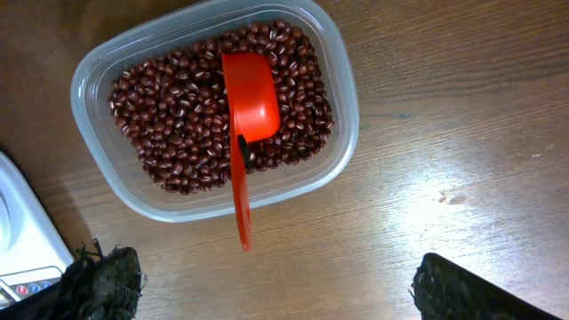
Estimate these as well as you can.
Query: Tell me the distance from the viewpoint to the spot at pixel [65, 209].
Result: Roughly 11.0 inches from the viewpoint.
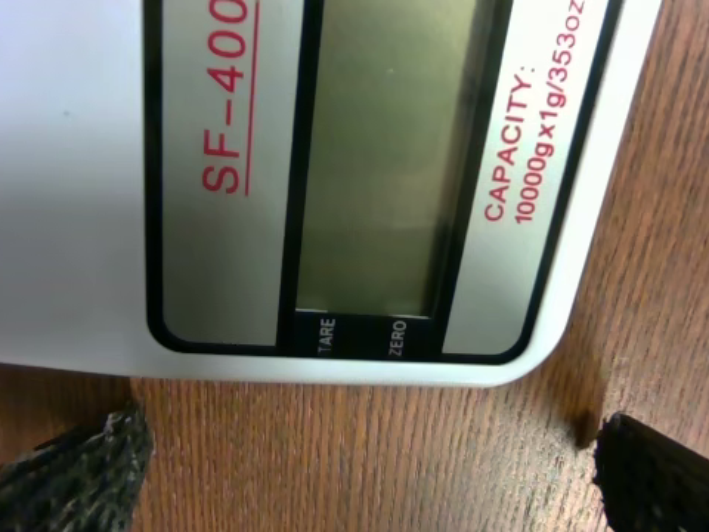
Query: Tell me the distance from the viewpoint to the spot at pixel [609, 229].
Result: Roughly 3.3 inches from the viewpoint.
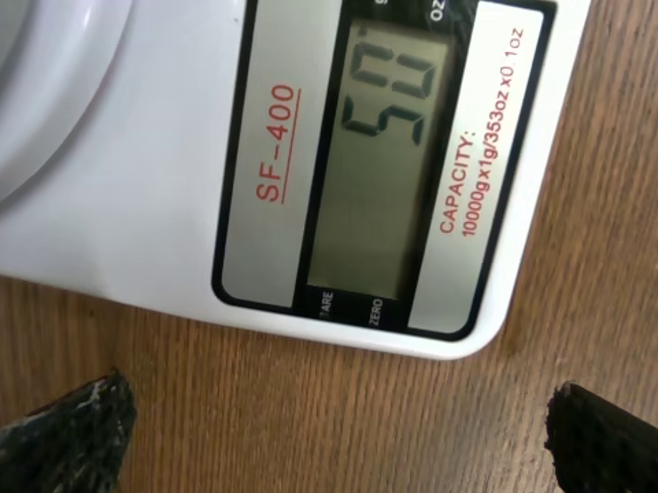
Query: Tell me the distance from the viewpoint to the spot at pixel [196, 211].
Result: Roughly 3.6 inches from the viewpoint.
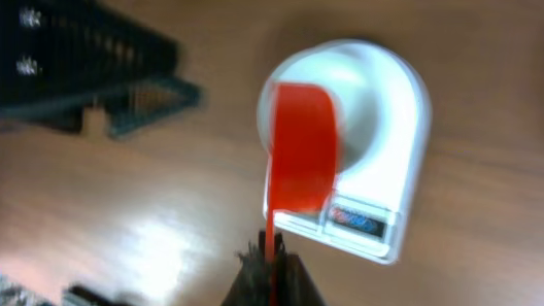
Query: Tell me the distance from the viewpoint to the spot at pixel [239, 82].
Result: Roughly 17.7 inches from the viewpoint.
